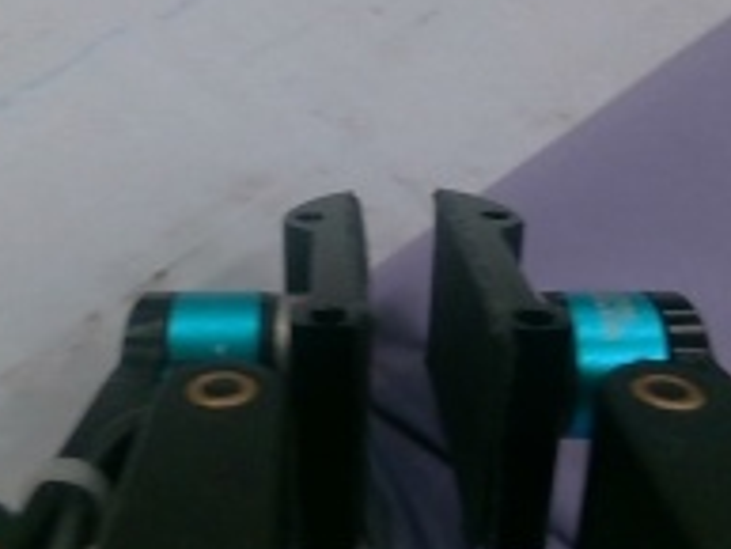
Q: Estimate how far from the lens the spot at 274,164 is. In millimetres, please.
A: 128 millimetres.
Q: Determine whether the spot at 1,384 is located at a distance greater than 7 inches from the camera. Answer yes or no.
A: No.
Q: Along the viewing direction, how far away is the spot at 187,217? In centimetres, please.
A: 12.0 centimetres.
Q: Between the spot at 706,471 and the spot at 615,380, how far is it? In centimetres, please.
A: 1.2 centimetres.
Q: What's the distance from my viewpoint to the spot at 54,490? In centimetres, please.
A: 6.7 centimetres.
